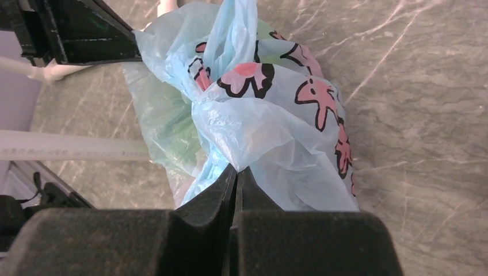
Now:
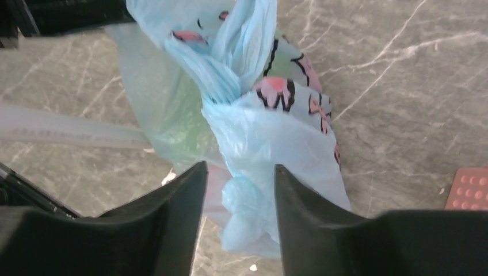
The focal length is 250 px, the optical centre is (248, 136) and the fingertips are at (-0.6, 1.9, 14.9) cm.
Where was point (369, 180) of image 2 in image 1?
[401, 174]
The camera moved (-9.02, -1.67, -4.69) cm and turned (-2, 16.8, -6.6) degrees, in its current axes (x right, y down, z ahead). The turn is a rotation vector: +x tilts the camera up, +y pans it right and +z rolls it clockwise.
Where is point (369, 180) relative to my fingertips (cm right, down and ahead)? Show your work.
Match in image 1: (401, 174)
Lens distortion: small
With the camera's turn undone = (401, 174) rotated by (2, -16.8, 6.6) degrees = (309, 173)
Parallax in x = 309 - 369 = -60 px
Pixels from centre = 309 - 248 = 61 px
Depth = (focal length * move right - pixels from centre * move ahead) / parallax = (250 * (-9.02) - 61 * (-4.69)) / (-60) = (-2255 - (-286.09)) / (-60) = -1968.91 / (-60) = 32.8 cm
Right of the camera = (x - centre x) * depth / focal length = (369 - 248) * 32.8 / 250 = 15.9 cm
Down from the camera = (y - centre y) * depth / focal length = (180 - 136) * 32.8 / 250 = 5.8 cm
Offset = (right, down, depth) - fingertips = (15.9, 5.8, 32.8) - (-0.6, 1.9, 14.9) = (16.5, 3.9, 17.9) cm
Between the fingers? no
